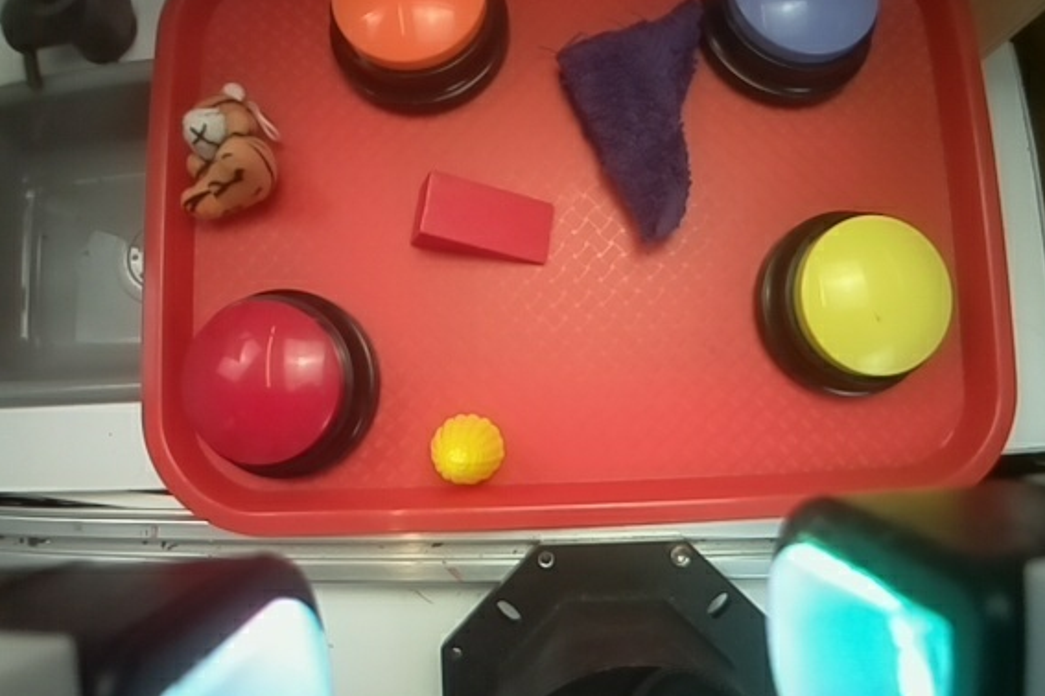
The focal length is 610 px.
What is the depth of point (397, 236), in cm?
29.0
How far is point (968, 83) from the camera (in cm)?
27.9
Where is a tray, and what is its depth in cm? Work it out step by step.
Position in the image: (588, 477)
Opposite edges: (148, 231), (999, 231)
Span in pixels = 999 - 148 = 851 px
Actual span ≈ 40.6 cm
Depth = focal length * actual span / span in pixels = 610 * 40.6 / 851 = 29.1 cm
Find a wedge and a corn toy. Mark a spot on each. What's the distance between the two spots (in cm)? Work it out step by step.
Wedge: at (483, 221), depth ≈ 27.5 cm
Corn toy: at (469, 448), depth ≈ 26.0 cm
Offset in the image plane ≈ 10.1 cm
Depth offset = 27.5 - 26.0 = 1.5 cm
Straight-line distance = sqrt(offset in the image plane^2 + depth offset^2) = sqrt(10.1^2 + 1.5^2) = 10.2 cm
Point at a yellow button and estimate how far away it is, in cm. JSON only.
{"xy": [867, 299], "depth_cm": 25.2}
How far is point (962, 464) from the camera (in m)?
0.28
